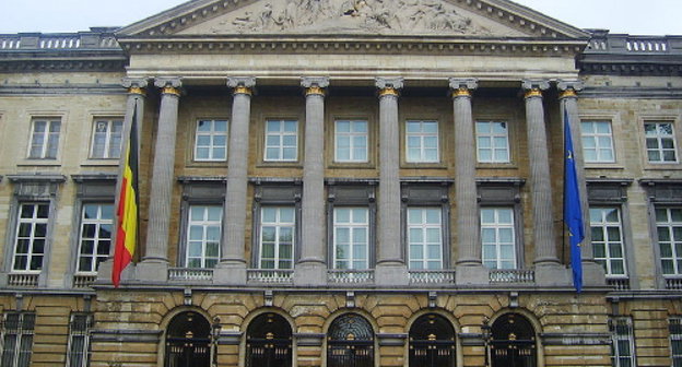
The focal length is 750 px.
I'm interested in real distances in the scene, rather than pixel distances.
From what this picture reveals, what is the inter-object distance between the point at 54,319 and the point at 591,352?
21451 millimetres

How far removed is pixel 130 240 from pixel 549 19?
19.5 metres

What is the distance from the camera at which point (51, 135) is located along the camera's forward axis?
111 feet

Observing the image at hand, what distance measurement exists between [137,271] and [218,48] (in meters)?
10.0

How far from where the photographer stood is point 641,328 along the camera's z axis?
30.5m

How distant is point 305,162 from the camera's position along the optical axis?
3102 centimetres

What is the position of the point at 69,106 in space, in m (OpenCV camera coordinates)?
(-12.30, -3.49, 33.81)

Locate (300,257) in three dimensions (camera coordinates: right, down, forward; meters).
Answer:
(-1.72, 3.09, 31.30)

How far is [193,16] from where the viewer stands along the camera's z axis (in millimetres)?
32094

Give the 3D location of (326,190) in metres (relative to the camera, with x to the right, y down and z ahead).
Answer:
(-0.64, 0.31, 32.31)

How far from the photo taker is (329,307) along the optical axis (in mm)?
28828

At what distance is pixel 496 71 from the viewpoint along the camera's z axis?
1253 inches

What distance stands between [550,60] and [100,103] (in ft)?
65.7

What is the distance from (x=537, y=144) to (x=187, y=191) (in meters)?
15.0

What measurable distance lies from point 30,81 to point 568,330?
25809 millimetres

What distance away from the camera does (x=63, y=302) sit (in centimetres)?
3097

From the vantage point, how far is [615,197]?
32.3 m

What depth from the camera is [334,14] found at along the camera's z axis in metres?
32.3
